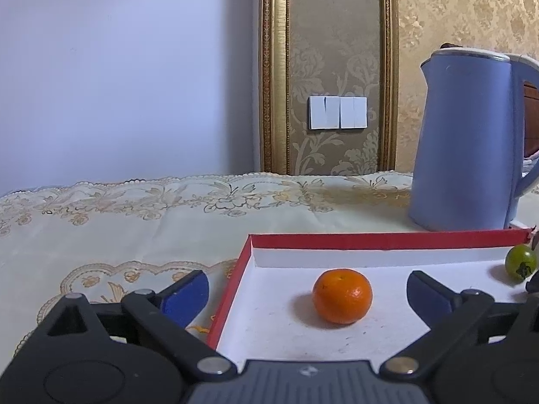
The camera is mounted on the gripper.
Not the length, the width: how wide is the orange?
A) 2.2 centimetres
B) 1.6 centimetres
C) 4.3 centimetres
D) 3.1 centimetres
C)
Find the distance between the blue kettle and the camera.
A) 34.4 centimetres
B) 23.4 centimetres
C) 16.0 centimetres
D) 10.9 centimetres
A)
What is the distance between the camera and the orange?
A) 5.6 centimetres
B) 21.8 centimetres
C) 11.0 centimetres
B)
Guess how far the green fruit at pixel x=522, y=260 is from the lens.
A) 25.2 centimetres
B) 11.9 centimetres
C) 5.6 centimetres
A)
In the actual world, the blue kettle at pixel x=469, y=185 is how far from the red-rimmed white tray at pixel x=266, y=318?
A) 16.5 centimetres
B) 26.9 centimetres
B)
